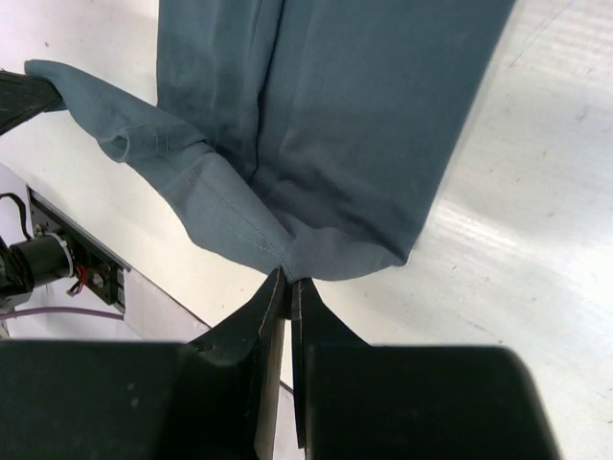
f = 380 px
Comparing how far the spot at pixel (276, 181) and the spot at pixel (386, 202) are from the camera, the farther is the spot at pixel (276, 181).
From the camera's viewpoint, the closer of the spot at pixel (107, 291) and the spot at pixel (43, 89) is the spot at pixel (43, 89).
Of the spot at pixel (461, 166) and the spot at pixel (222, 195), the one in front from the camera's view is the spot at pixel (222, 195).
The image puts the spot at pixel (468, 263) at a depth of 223 millimeters.
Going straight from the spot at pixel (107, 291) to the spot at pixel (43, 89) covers 321 millimeters.
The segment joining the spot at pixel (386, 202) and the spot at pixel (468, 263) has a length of 61 millimeters.
